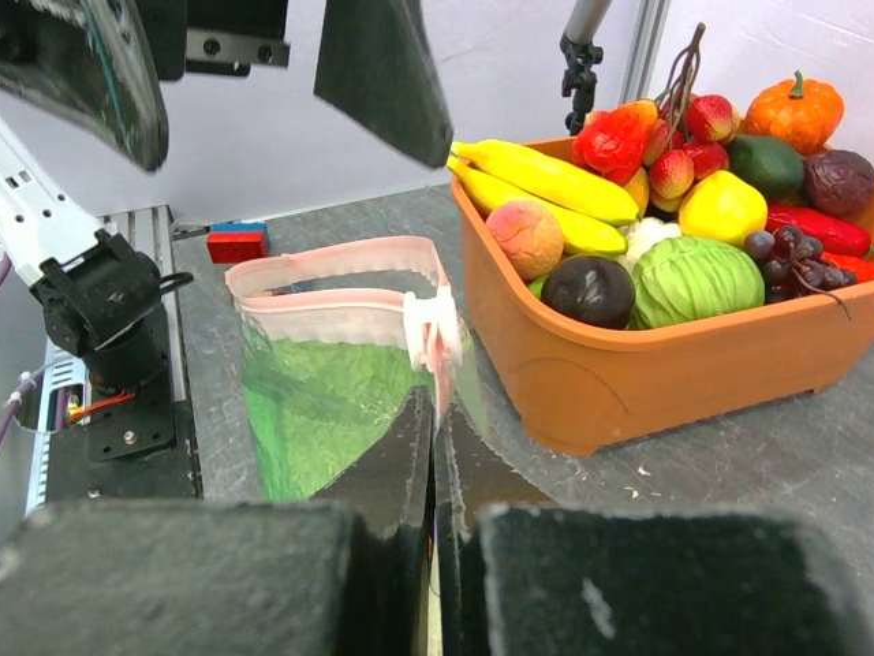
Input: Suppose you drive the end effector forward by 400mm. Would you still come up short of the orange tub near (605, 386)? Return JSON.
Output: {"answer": false}
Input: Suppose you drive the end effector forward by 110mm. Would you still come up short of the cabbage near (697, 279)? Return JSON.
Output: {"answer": true}
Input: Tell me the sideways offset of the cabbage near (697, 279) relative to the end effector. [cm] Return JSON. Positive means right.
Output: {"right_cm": 17.6}
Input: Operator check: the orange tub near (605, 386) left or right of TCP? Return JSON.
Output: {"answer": "right"}
